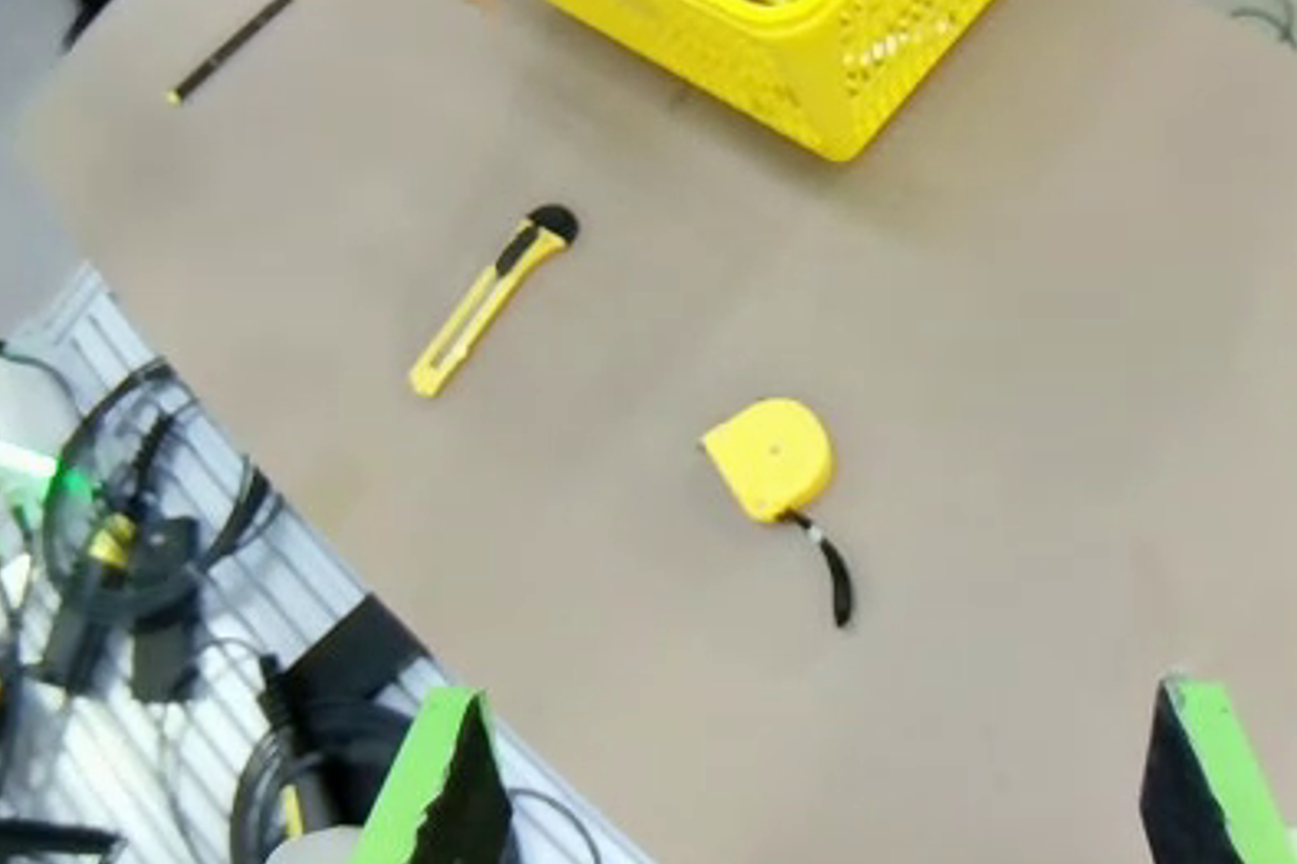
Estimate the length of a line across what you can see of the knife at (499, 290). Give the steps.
Actual span ≈ 14.6 cm
Opposite edges: (418, 391), (567, 208)
Apparent span = sqrt((567 - 418)^2 + (391 - 208)^2) = 236 px
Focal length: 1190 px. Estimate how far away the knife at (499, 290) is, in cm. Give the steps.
Distance = focal length * actual span / apparent span = 1190 * 14.6 / 236 = 73.6 cm
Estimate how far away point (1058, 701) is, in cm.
56.4
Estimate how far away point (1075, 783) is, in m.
0.547
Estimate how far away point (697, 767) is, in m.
0.587
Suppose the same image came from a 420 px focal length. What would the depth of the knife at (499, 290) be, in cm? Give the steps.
Distance = focal length * actual span / apparent span = 420 * 14.6 / 236 = 26.0 cm
